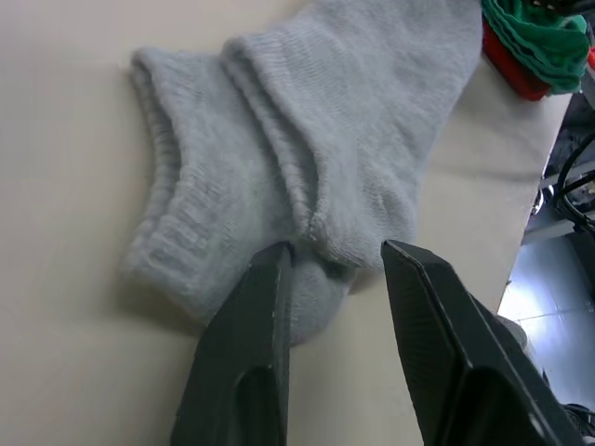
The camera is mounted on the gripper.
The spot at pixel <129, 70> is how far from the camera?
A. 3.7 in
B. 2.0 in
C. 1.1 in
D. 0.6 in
A
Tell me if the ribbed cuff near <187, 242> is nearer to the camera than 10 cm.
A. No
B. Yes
B
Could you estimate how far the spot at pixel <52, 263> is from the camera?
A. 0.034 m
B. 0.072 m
B
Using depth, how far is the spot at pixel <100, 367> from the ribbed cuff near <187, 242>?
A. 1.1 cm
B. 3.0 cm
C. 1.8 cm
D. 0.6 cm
B
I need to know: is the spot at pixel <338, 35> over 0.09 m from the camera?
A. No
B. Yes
B
